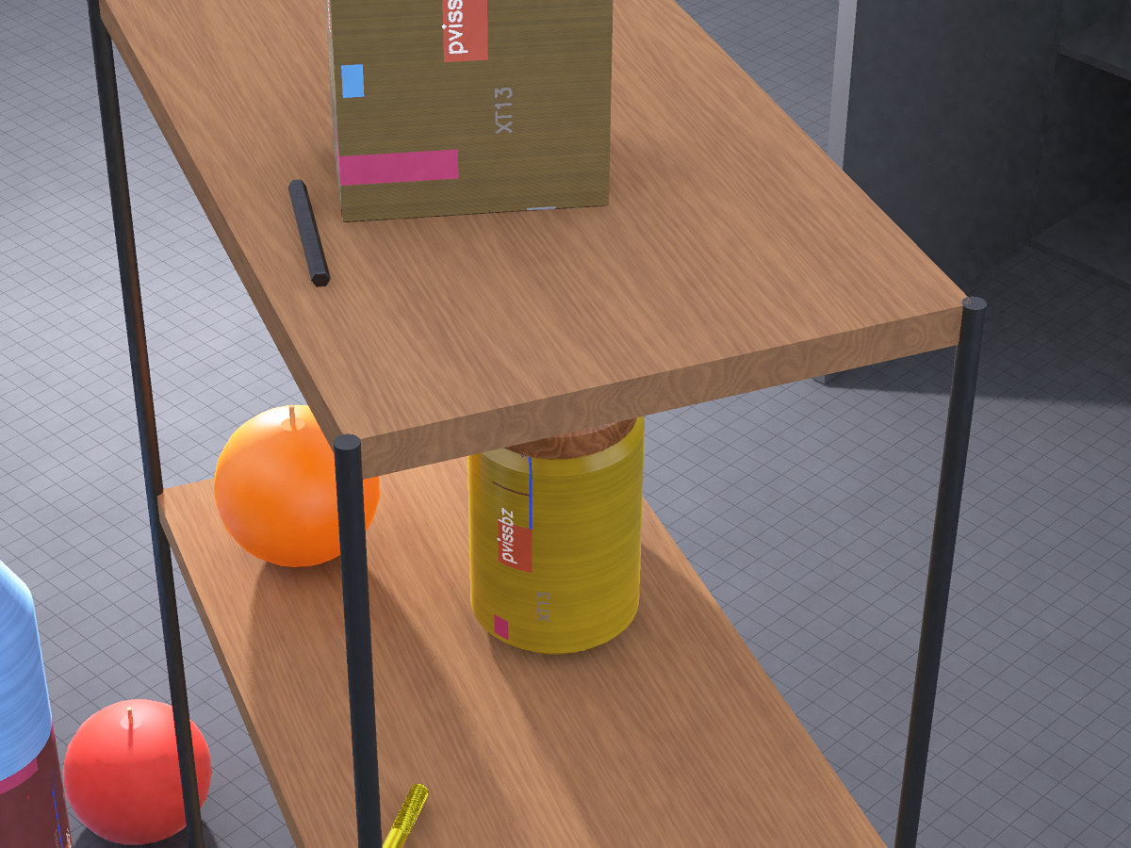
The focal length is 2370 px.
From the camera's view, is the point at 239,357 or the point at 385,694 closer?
the point at 385,694

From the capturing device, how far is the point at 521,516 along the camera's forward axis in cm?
102.2

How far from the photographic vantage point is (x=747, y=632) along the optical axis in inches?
60.17

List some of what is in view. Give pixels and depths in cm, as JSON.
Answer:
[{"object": "jar", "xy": [558, 537], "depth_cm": 102.5}]

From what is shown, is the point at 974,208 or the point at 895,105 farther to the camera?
the point at 974,208

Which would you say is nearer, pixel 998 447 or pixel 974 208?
pixel 998 447

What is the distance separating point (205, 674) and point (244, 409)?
0.949 ft

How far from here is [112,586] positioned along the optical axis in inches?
61.49

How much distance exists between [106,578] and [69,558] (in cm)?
3.5

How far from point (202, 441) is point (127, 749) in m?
0.404

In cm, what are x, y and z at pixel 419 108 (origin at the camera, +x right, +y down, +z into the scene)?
(-5.1, -11.0, 82.4)

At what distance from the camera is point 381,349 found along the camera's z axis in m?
0.781

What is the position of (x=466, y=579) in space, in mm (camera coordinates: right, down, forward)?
(-47, 73, 1114)

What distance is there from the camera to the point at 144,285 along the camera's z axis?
6.116 feet

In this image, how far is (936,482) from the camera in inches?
65.38

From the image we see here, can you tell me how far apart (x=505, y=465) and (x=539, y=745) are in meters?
0.123

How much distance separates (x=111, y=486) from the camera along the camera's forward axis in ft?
5.415

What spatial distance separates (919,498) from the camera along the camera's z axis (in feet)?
5.399
